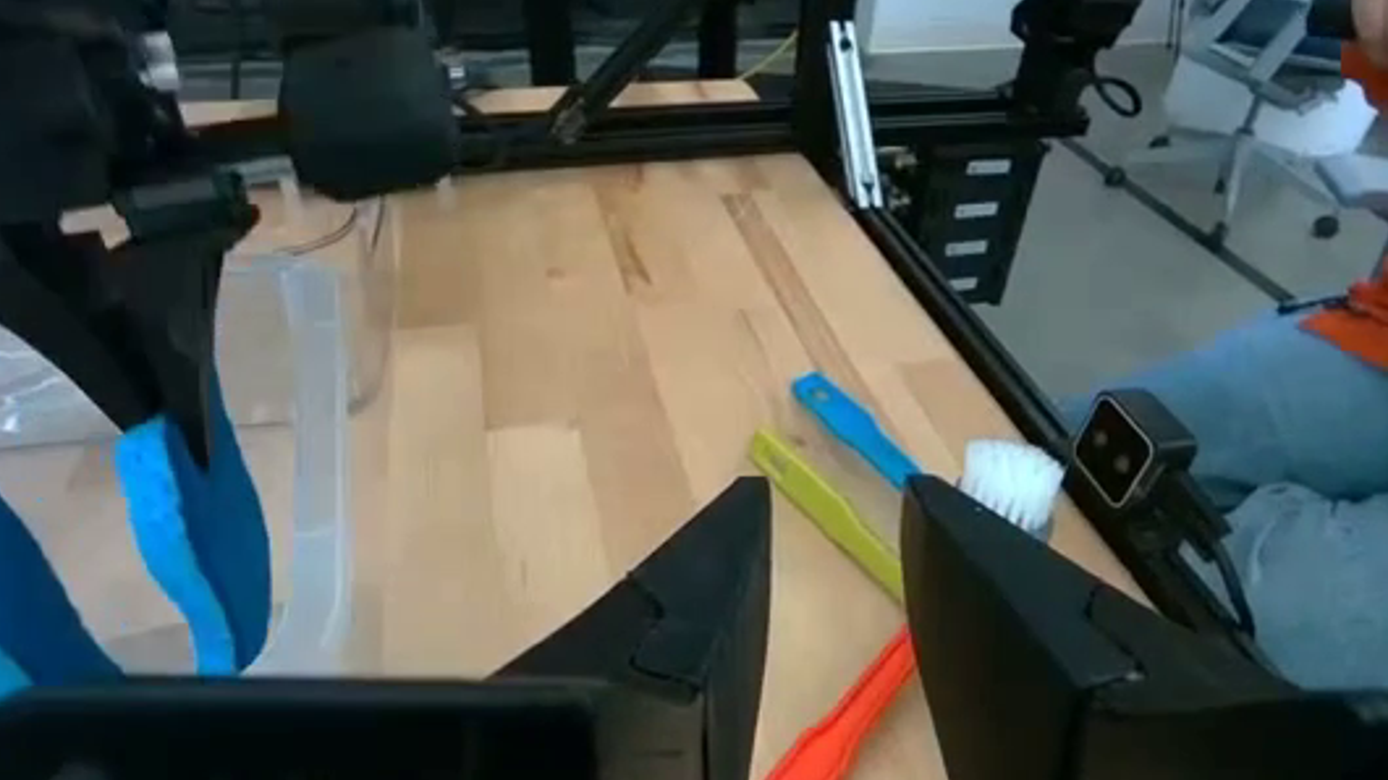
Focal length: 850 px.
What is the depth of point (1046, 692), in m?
0.063
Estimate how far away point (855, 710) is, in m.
0.314
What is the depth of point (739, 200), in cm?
66.3
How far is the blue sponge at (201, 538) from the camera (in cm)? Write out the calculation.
True size ≈ 3.7 cm
Edge pixels: (146, 559), (263, 515)
Size in the image = √((263 - 146)² + (559 - 515)²) = 125 px
Distance from the camera = focal length × true size / size in the image = 850 × 3.7 / 125 = 25.2 cm
